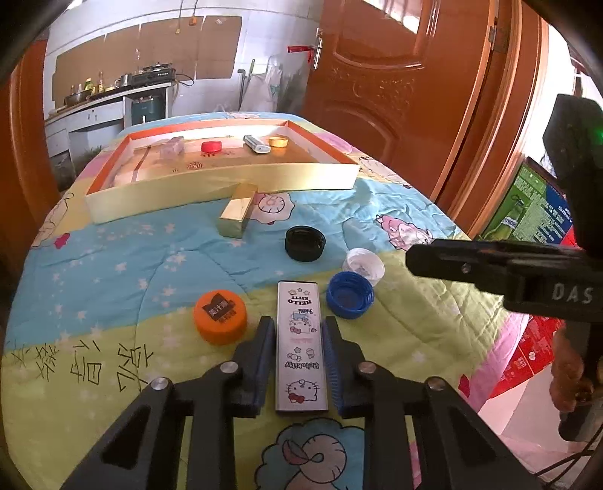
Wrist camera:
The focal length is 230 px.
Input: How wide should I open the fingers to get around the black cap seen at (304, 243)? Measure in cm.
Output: 3.1 cm
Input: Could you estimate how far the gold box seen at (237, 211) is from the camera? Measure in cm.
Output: 17.6 cm
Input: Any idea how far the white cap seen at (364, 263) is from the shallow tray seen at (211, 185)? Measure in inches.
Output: 5.9 in
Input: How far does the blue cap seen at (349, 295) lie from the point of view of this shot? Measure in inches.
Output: 5.9 in
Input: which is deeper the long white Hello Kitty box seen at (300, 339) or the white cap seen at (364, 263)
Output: the white cap
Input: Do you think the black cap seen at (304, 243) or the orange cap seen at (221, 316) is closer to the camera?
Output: the orange cap
